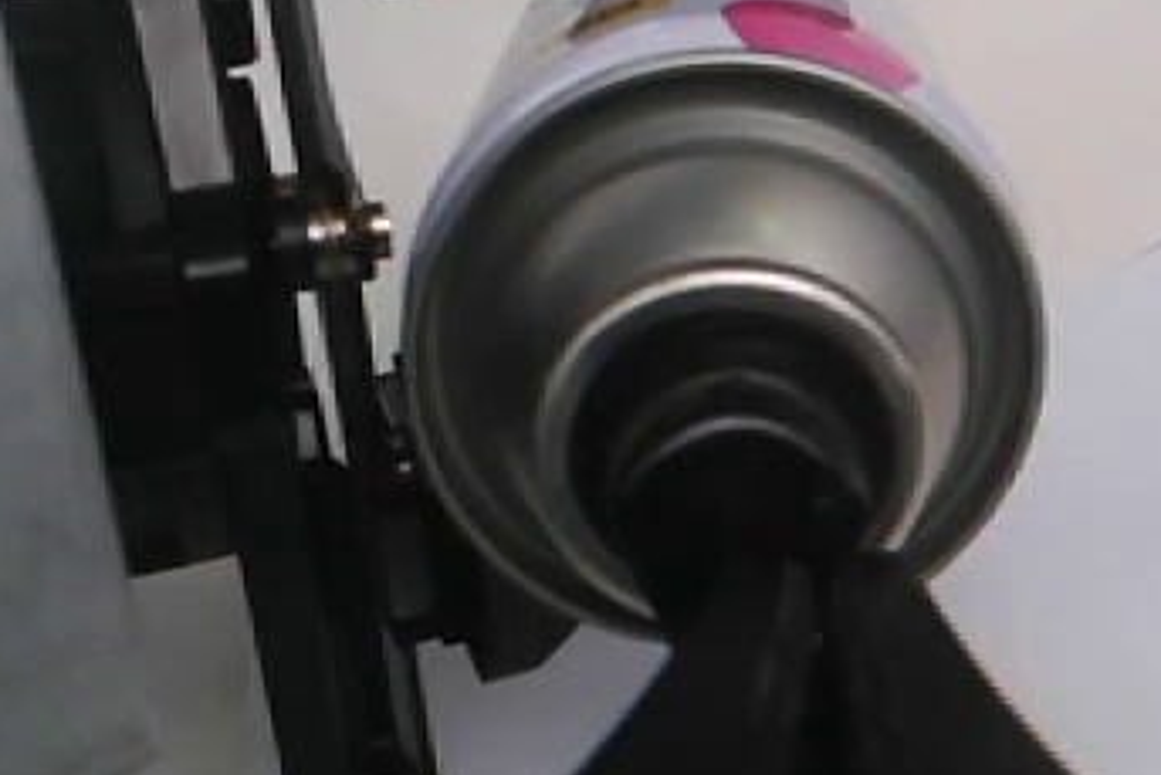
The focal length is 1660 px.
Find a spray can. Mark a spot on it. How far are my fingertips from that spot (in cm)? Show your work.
Where the fingertips would meet: at (813, 761), depth ~ 12.0 cm
Spray can: at (715, 133), depth ~ 14.4 cm
Forward = object depth - fingertip depth = 14.4 - 12.0 = 2.4 cm
Right of the fingertips ~ -0.8 cm
Down from the fingertips ~ -4.7 cm
Distance = sqrt(forward**2 + right**2 + down**2) = sqrt(2.4**2 + (-0.8)**2 + (-4.7)**2) = 5.3 cm
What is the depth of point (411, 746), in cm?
22.2
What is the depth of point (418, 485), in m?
0.21
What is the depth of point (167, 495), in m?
0.19
